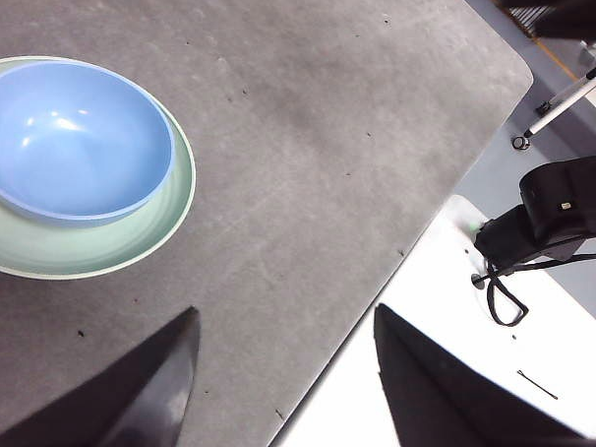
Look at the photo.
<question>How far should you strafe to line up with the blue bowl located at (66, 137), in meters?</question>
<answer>Left: 0.179 m</answer>
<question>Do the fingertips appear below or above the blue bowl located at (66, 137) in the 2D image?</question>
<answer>Below</answer>
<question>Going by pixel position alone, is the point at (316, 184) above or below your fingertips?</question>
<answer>Above</answer>
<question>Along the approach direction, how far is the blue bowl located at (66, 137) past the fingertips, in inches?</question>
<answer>10.0 in</answer>
